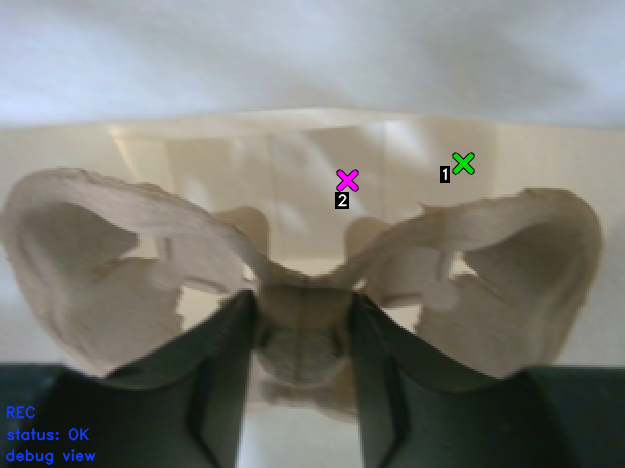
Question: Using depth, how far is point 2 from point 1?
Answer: about 7.7 centimeters

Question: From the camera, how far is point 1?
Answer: about 25.6 centimeters

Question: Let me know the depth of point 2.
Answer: about 26.4 centimeters

